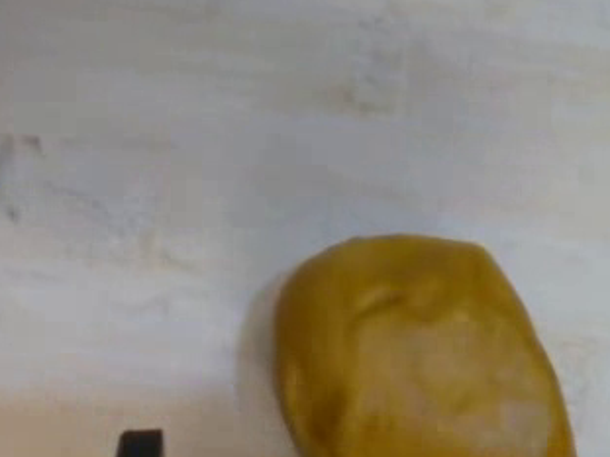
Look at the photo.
The estimated depth of the potato at column 432, row 424 from the camera is 24.2 centimetres.
The direct distance between the surface at column 110, row 410 and the potato at column 432, row 424 works out to 8.6 centimetres.
The Euclidean distance from the surface at column 459, row 87 to the surface at column 204, row 216 measures 7.3 centimetres.
